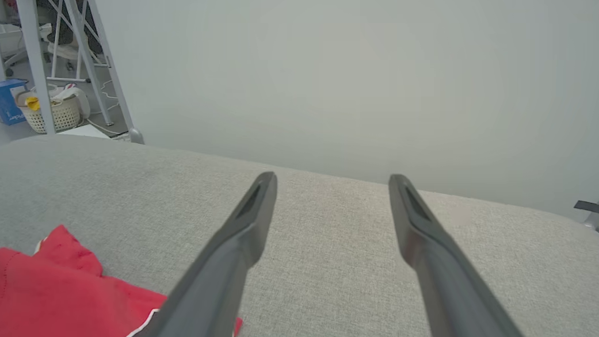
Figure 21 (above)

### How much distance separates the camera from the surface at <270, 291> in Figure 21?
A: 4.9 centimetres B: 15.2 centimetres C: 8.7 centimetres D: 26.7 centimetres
D

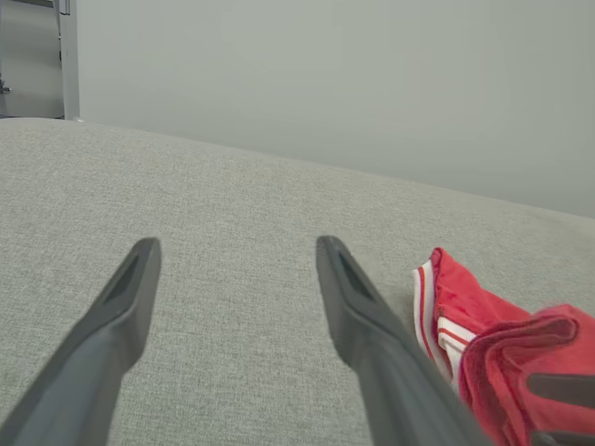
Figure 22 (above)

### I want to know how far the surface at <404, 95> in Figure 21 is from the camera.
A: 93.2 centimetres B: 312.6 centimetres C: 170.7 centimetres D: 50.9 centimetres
D

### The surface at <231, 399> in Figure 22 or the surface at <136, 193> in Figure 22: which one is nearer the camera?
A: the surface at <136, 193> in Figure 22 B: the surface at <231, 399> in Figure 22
B

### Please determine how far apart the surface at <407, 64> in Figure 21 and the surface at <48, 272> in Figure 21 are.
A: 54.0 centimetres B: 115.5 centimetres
A

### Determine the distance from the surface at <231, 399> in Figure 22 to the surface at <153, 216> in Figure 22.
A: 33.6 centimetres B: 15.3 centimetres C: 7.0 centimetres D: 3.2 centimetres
B

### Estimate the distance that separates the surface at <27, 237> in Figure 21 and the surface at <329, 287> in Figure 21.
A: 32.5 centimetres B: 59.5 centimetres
A

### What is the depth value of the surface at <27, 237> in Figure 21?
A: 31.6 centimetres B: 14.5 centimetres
A

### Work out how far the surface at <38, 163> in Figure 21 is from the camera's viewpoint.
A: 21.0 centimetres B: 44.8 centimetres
B

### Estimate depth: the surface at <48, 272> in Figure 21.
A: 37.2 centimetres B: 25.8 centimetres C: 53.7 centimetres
B

